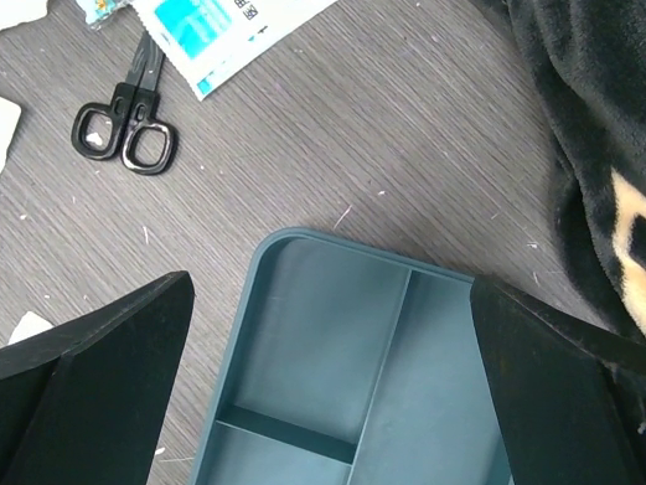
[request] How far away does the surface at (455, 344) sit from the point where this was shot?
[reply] 26.5 centimeters
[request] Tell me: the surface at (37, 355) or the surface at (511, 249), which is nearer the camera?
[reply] The surface at (37, 355)
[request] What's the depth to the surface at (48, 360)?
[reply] 8.3 centimeters
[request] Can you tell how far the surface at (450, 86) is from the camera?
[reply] 26.4 centimeters
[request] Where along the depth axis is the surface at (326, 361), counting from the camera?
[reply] 27.1 centimeters
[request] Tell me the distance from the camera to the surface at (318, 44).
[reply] 27.1 centimeters
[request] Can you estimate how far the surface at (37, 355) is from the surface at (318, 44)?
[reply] 23.2 centimeters
